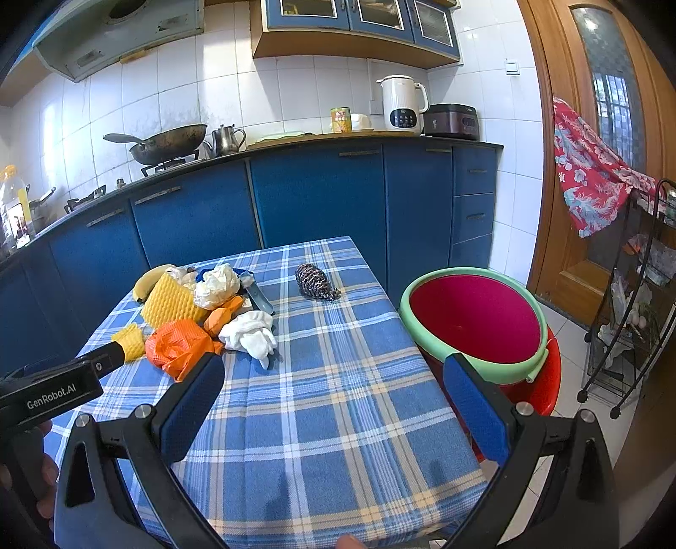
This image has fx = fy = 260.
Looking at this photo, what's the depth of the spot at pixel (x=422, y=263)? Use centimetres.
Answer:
~113.1 centimetres.
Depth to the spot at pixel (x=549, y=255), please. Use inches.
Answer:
~38.9 inches.
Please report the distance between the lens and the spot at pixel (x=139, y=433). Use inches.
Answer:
~1.9 inches.
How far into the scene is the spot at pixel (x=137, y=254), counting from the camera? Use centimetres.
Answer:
~62.3 centimetres.
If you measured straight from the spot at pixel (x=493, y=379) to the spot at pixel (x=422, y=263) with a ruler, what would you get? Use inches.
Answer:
~36.5 inches.
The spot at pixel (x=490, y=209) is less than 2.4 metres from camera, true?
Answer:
Yes.
